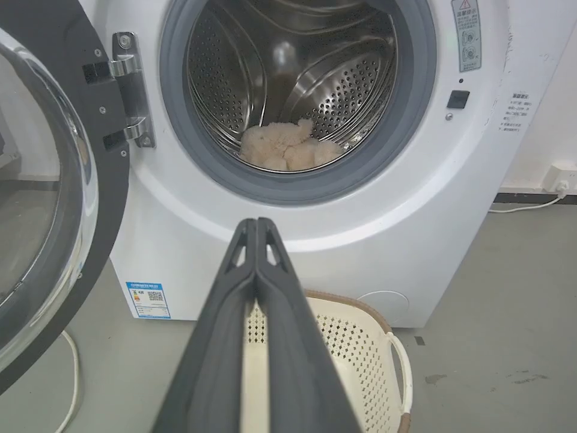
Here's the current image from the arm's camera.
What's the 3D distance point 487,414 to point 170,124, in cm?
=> Somewhere around 71.4 cm.
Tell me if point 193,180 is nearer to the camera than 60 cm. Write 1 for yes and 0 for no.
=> 1
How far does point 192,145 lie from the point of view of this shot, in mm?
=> I'd estimate 404 mm.
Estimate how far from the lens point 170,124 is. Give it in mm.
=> Roughly 388 mm.
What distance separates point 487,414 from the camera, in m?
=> Approximately 0.533 m.
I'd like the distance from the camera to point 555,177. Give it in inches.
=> I'd say 41.1 in.
